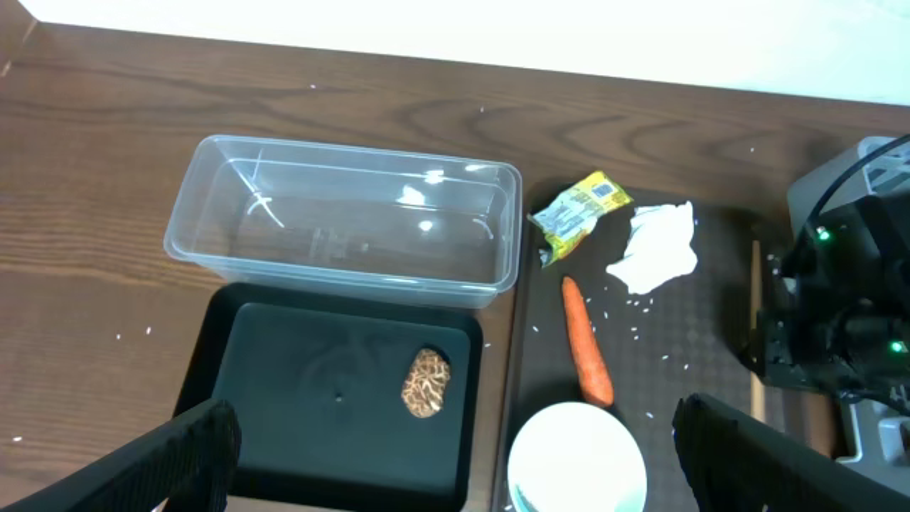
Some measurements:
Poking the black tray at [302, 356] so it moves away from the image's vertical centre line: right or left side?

right

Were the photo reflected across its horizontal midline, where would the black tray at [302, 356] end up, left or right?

left

